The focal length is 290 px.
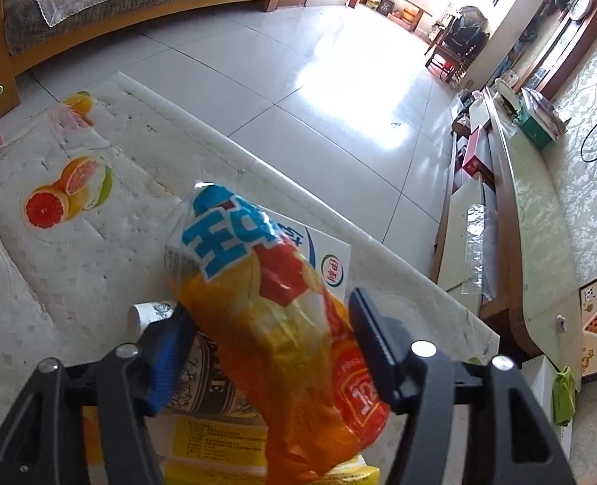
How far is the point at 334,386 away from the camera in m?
0.093

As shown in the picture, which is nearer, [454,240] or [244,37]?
[454,240]

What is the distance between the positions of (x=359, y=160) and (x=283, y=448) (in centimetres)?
104.9

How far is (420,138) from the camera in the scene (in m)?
1.336

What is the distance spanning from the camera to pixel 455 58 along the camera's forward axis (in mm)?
2055

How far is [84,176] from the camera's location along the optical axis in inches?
6.91

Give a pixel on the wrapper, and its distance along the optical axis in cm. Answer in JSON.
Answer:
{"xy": [272, 324], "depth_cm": 9.0}

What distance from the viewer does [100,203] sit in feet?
0.571

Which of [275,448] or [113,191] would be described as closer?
[275,448]

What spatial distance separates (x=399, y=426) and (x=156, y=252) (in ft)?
0.710

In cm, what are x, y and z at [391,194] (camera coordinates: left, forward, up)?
(-34.0, 100.7, 16.9)

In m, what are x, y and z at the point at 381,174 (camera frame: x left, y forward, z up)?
(-0.314, 1.042, 0.249)

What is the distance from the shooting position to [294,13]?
5.741ft

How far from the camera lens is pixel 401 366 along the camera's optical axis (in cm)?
7.4

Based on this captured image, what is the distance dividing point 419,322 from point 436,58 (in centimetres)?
311.0

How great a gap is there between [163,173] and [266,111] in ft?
2.885

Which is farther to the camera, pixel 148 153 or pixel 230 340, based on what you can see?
pixel 148 153

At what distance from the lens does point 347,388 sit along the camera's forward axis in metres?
0.095
